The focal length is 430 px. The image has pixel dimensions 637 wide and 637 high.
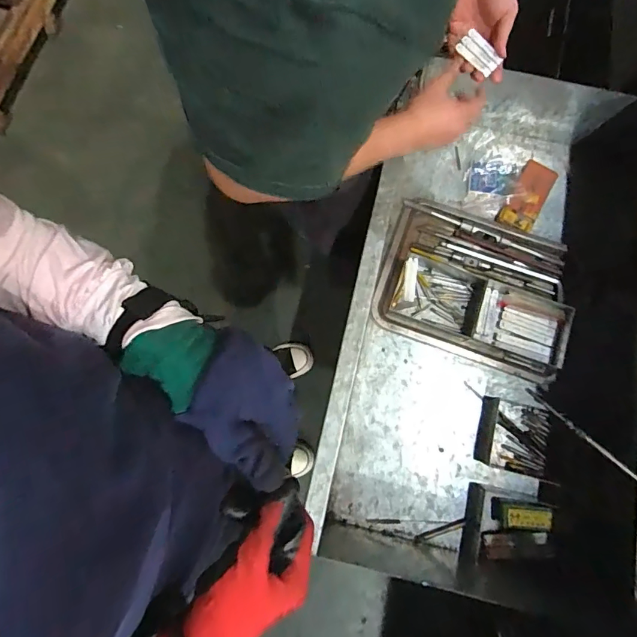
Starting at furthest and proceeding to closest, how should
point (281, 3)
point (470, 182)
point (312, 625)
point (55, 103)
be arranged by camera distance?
point (55, 103) > point (312, 625) > point (470, 182) > point (281, 3)

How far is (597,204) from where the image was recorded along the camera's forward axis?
0.745m

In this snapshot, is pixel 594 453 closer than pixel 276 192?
No

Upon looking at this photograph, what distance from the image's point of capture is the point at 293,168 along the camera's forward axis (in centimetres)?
30.4

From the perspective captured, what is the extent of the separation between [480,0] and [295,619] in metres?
1.481

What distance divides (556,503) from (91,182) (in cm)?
153.1

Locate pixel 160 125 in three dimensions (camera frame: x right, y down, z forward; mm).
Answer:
(-501, -624, 1371)

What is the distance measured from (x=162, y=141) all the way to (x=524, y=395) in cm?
129.0

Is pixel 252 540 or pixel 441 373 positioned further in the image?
pixel 441 373

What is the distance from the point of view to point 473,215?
767mm

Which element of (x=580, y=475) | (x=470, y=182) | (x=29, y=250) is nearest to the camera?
(x=29, y=250)

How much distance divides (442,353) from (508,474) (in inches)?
8.56

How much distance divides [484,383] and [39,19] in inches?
67.33

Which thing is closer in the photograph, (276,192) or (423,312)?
(276,192)

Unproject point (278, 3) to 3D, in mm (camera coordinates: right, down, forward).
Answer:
(-17, -139, 178)

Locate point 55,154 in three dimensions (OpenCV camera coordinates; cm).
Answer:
(-84.3, -53.8, 142.0)

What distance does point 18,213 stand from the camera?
33.2cm

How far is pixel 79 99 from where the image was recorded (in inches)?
56.19

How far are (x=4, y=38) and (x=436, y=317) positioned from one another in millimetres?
1598

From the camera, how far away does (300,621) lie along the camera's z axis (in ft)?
4.200

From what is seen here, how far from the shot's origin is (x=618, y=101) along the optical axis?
64.8cm

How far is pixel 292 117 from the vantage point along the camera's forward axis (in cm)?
23.8

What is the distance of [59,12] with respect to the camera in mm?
1422
